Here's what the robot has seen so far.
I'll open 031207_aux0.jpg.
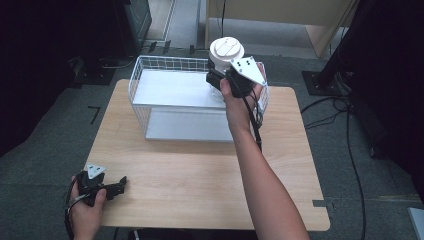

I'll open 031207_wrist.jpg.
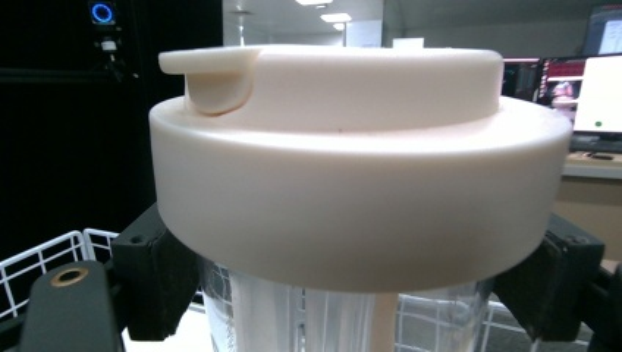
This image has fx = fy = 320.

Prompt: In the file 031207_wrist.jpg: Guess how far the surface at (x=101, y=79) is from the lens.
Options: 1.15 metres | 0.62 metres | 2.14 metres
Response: 1.15 metres

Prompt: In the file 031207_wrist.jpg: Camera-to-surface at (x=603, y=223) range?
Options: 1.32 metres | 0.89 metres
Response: 1.32 metres

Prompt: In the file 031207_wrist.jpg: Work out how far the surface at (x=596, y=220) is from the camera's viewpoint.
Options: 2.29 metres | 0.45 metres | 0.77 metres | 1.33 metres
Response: 1.33 metres

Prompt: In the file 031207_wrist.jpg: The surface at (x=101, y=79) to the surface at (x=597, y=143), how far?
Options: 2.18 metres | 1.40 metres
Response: 2.18 metres

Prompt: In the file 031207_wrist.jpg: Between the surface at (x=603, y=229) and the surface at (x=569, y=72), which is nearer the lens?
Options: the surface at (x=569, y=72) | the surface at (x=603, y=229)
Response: the surface at (x=603, y=229)

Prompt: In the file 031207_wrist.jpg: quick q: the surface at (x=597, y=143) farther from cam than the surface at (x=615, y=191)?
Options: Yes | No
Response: Yes

